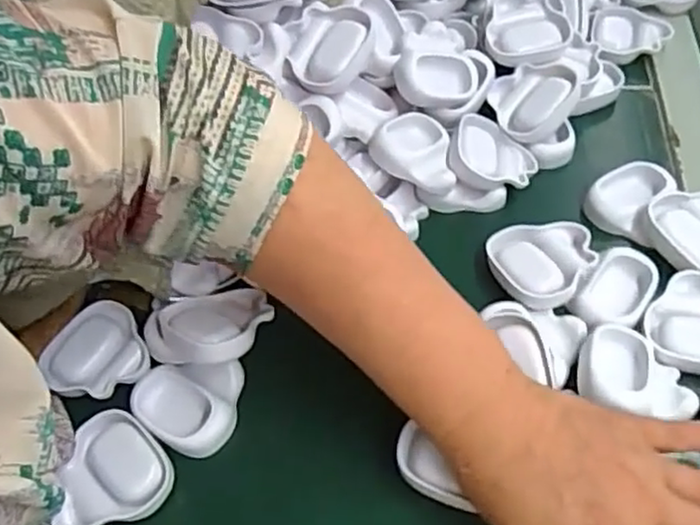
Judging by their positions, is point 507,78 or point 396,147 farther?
point 507,78

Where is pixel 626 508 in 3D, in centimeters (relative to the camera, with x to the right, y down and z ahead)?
(12.1, 10.8, 29.2)

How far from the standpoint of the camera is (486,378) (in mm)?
317

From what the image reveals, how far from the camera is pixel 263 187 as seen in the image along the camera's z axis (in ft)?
1.008

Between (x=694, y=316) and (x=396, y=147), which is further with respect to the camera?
(x=396, y=147)

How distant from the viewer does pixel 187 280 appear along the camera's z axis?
0.409m

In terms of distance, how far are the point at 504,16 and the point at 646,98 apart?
128 millimetres

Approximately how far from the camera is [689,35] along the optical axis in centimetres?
55.1

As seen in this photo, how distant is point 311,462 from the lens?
1.213 ft

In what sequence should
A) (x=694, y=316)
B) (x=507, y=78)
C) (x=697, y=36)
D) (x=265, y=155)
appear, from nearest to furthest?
(x=265, y=155) < (x=694, y=316) < (x=507, y=78) < (x=697, y=36)

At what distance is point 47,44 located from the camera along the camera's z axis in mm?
268

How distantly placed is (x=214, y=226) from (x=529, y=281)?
0.645 ft

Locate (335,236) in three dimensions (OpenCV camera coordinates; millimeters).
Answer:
(-7, -12, 308)

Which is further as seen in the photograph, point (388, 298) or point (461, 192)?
point (461, 192)

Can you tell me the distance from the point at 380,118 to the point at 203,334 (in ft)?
0.651

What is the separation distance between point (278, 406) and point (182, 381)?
2.33 inches

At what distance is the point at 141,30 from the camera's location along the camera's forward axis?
288mm

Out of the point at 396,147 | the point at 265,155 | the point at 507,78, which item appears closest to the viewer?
the point at 265,155

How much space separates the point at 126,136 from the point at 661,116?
1.321 feet

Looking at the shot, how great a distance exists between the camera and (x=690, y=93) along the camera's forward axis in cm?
51.4

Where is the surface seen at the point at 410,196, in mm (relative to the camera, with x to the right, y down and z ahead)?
(42, -46, 463)

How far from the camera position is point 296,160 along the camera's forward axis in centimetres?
31.3

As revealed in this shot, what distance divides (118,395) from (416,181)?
230 mm
